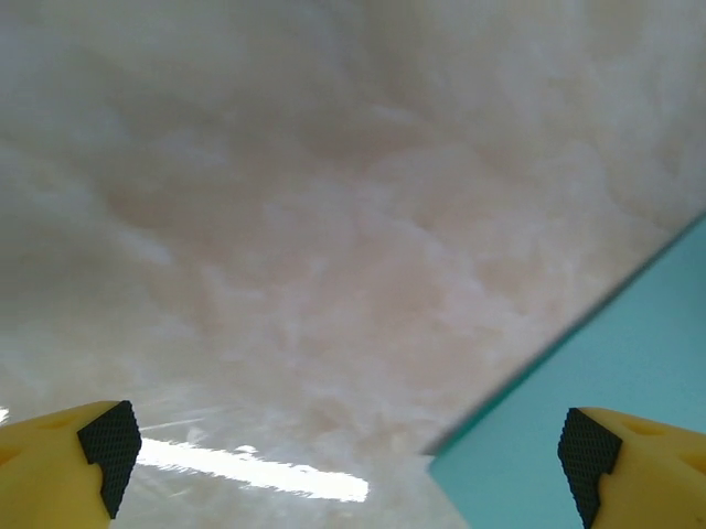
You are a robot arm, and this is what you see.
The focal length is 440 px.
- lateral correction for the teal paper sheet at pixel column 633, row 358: right
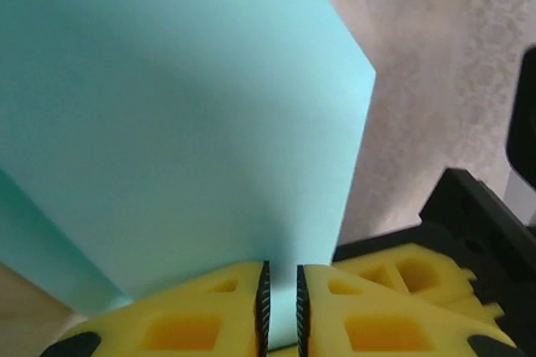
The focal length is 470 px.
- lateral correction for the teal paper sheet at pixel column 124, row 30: left
